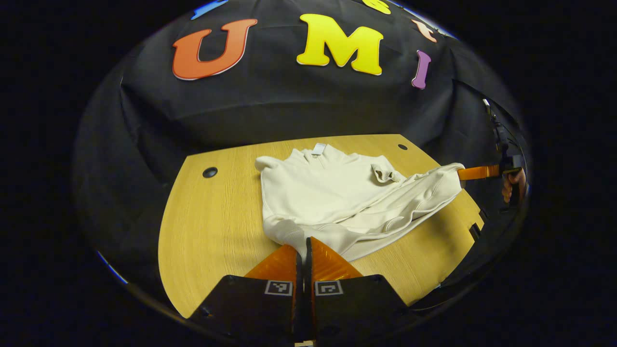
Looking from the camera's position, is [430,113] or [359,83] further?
[430,113]

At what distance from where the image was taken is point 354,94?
1.647 ft

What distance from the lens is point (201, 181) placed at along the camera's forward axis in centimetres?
37.2

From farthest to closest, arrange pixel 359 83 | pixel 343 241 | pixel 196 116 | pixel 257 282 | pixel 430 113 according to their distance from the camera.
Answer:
pixel 430 113
pixel 359 83
pixel 196 116
pixel 343 241
pixel 257 282

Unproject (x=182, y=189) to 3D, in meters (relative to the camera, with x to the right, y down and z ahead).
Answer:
(-0.365, 0.043, 0.340)

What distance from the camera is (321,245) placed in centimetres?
12.9

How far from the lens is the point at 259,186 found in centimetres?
37.0

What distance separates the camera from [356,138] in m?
0.618

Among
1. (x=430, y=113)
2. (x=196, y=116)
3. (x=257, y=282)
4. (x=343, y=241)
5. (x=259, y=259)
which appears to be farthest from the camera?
(x=430, y=113)

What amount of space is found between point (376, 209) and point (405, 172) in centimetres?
25.3

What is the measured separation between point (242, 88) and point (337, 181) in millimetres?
440

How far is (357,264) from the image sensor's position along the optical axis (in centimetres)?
22.0

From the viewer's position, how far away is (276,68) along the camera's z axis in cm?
37.0

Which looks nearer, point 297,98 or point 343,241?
point 343,241

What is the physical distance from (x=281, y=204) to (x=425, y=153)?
71.6cm

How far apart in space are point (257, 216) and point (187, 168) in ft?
1.145

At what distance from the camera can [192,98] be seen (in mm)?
339

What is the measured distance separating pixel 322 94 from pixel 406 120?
50.5 centimetres

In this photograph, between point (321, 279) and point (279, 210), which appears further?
point (279, 210)

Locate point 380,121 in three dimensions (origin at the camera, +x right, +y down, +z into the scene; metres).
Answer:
(0.337, -0.292, 0.621)

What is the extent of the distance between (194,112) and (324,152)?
1.587ft

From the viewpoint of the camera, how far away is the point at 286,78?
0.405 meters

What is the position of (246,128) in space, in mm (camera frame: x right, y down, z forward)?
(-219, -195, 491)
